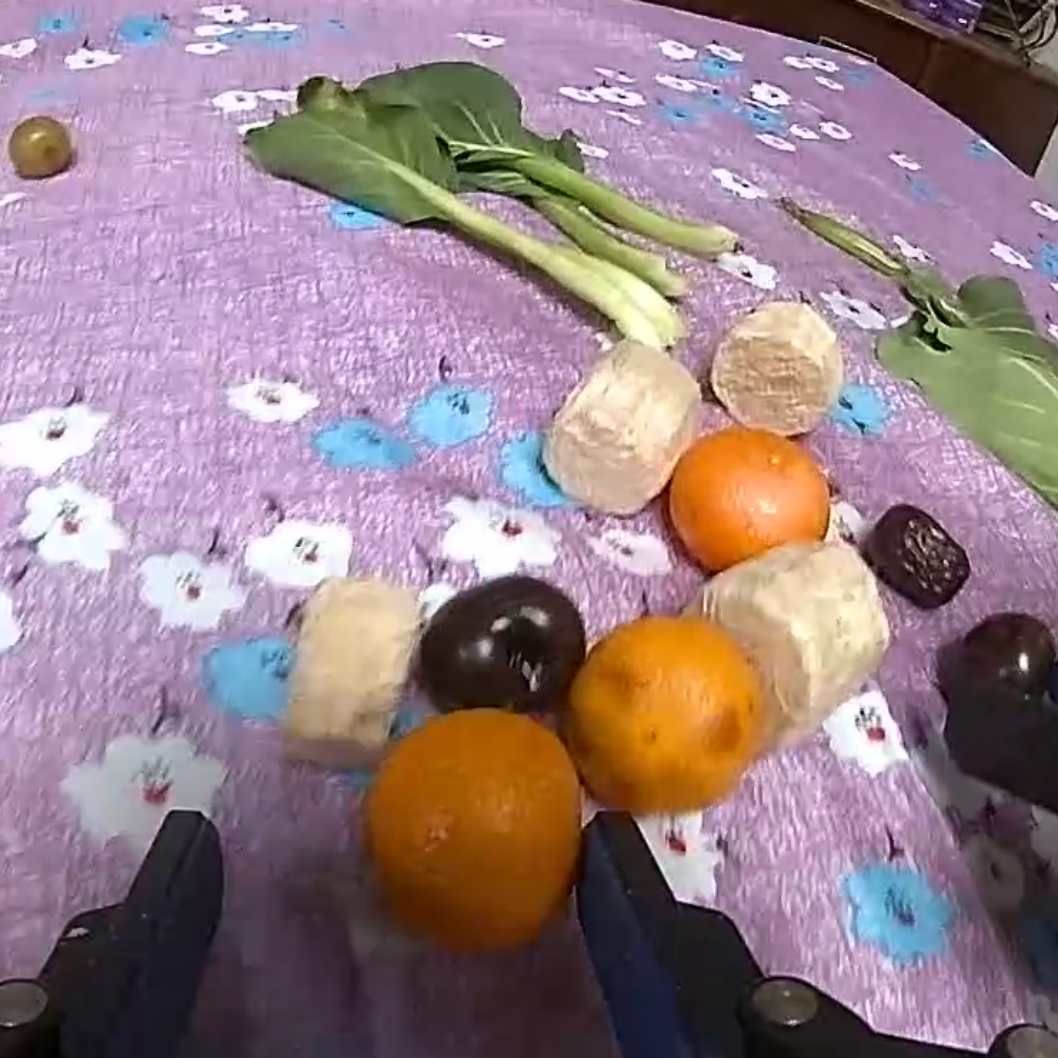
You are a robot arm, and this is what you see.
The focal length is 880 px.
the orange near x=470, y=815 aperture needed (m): 0.03
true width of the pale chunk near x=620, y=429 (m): 0.03
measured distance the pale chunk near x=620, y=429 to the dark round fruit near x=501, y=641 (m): 0.06
